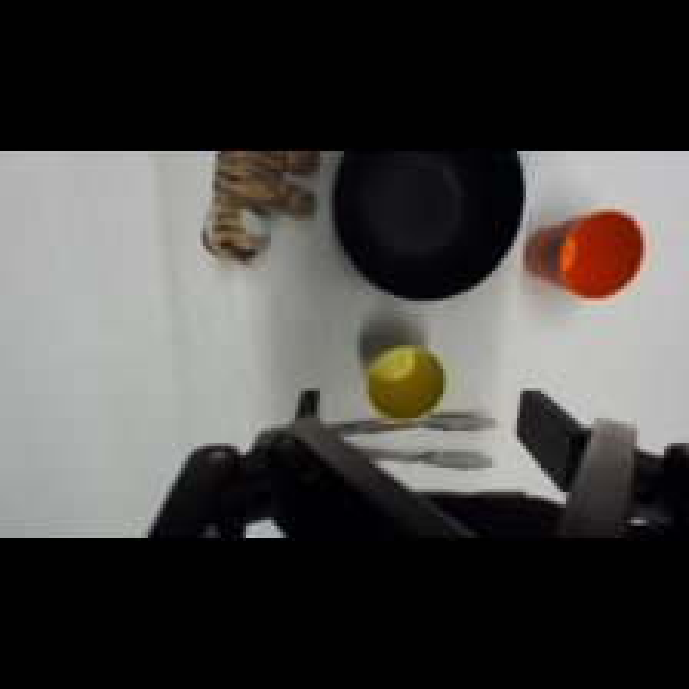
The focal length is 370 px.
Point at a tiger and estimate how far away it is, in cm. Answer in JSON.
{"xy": [247, 186], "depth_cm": 31.9}
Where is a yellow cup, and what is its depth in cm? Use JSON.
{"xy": [404, 382], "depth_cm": 42.7}
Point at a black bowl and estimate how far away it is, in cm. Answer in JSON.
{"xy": [419, 226], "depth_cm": 39.8}
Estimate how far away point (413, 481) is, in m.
0.485
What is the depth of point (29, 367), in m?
0.412
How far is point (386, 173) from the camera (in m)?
0.383
